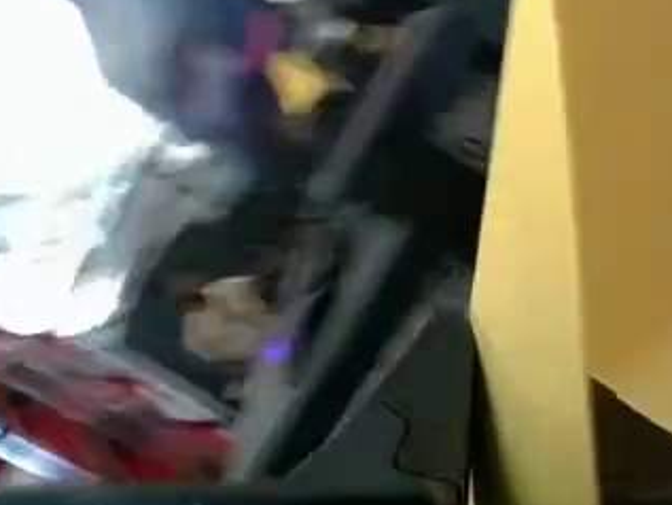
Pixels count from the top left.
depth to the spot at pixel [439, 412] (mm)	70
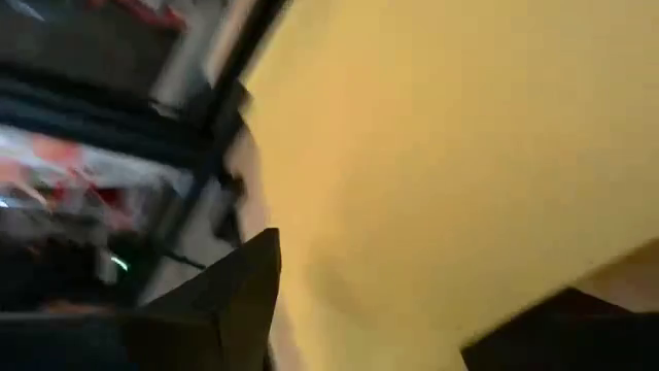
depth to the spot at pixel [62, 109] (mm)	230
